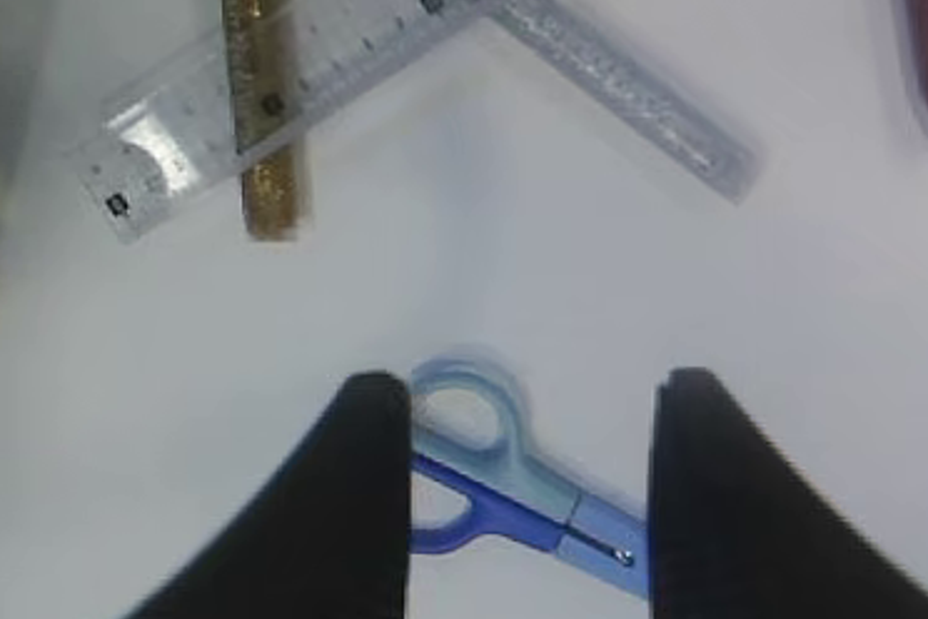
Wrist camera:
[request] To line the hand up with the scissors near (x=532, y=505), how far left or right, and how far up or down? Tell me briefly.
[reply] 0.003 m right and 0.139 m down, then it's aligned.
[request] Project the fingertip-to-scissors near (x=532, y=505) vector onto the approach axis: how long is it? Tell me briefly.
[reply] About 0.172 m along the axis.
